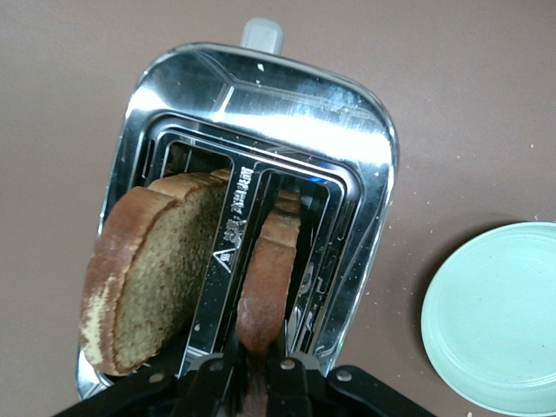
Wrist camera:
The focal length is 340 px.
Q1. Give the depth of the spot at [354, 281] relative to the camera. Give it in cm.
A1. 17.5 centimetres or so.

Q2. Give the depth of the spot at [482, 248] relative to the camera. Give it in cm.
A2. 32.6 centimetres or so.

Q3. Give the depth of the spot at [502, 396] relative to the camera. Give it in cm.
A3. 34.4 centimetres or so.

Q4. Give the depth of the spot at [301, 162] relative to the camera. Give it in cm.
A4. 16.8 centimetres or so.

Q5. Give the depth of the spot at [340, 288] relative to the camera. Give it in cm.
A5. 17.5 centimetres or so.

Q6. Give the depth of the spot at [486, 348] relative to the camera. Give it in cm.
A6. 34.7 centimetres or so.

